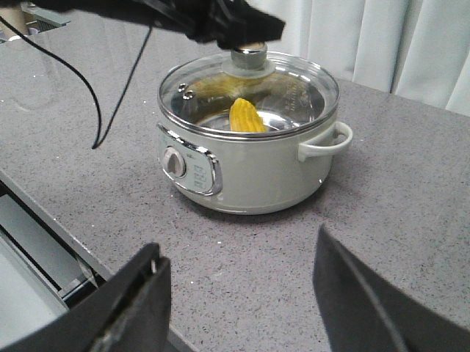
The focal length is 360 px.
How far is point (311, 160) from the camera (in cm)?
43.0
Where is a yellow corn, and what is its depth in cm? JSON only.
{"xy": [245, 120], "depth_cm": 50.0}
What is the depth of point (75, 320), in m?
0.07
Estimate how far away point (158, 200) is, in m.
0.51
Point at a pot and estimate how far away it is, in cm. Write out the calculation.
Location: (237, 172)
Edge pixels: (158, 154), (336, 110)
Size in pixels = sqrt((336 - 158)^2 + (154 - 110)^2) = 183 px
Physical size ≈ 22.8 cm
Distance from the camera = focal length * physical size / size in pixels = 360 * 22.8 / 183 = 44.9 cm
